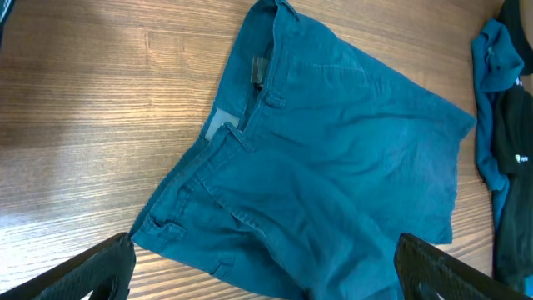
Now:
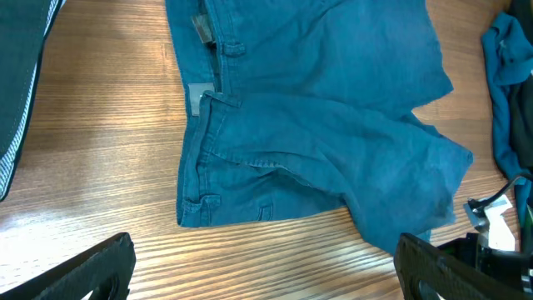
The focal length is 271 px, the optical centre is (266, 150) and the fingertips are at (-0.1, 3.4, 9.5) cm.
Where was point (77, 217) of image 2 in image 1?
[44, 221]
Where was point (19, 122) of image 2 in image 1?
out of view
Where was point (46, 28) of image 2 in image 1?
[3, 8]
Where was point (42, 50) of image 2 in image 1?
[1, 30]
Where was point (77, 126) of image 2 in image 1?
[45, 120]
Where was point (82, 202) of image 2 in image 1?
[50, 204]
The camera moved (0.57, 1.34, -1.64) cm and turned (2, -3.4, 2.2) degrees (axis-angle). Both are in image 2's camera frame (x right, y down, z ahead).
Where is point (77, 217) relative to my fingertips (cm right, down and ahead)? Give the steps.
Match in image 1: (44, 221)
Lens distortion: small
With the camera's turn undone = (44, 221) rotated by (-2, 3.4, -2.2) degrees = (71, 236)
Disparity in y = 236 − 217 = 19 px
Pixels from centre = 236 − 150 = 86 px
Depth = (focal length × move down − pixels from centre × move ahead) / disparity = (271 × 1.34 − 86 × (-1.64)) / 19 = (363.14 − (-141.04)) / 19 = 504.18 / 19 = 26.5 cm
Right of the camera ≈ -18.8 cm
Down from the camera ≈ 6.6 cm
Offset = (right, down, depth) − fingertips = (-18.8, 6.6, 26.5) − (-0.1, 3.4, 9.5) = (-18.7, 3.2, 17.0) cm
If I closed now, would that point be between the fingertips? no
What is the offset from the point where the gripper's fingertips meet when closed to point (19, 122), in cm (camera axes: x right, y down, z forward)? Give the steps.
Match in image 1: out of view, so can't triangulate
Estimated depth ≈ 19.4 cm
Right of the camera ≈ -17.9 cm
Down from the camera ≈ -2.1 cm
Offset = (right, down, depth) − fingertips = (-17.9, -2.1, 19.4) − (-0.1, 3.4, 9.5) = (-17.8, -5.5, 9.9) cm
If I closed now, would that point be between the fingertips? no
